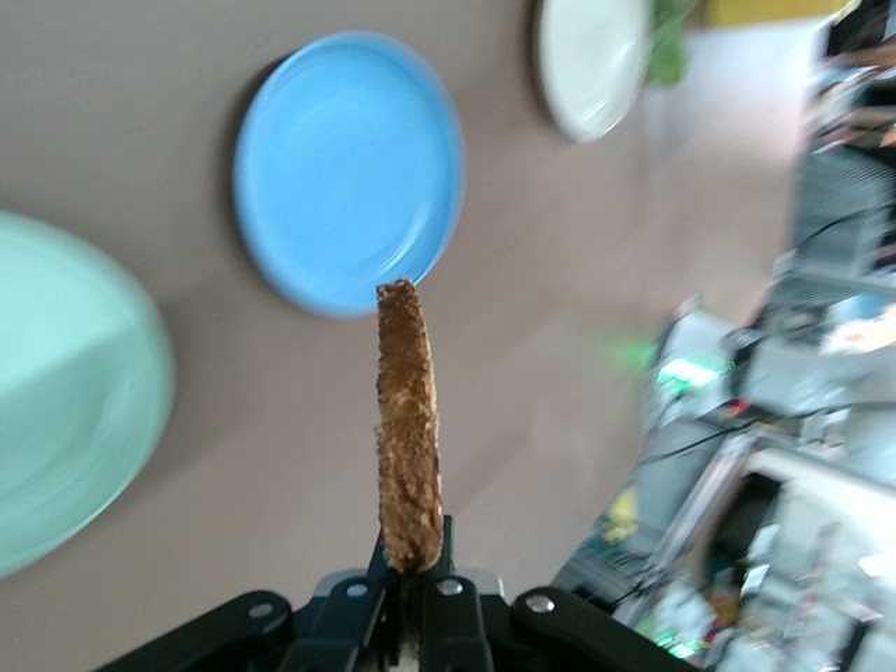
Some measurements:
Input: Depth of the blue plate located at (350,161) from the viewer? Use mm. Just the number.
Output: 419
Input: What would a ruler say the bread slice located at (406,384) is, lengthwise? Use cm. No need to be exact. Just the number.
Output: 8
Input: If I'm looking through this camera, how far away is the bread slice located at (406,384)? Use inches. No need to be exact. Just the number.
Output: 5
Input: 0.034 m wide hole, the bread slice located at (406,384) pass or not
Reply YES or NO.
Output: YES.
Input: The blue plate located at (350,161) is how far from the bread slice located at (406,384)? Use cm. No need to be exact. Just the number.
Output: 33
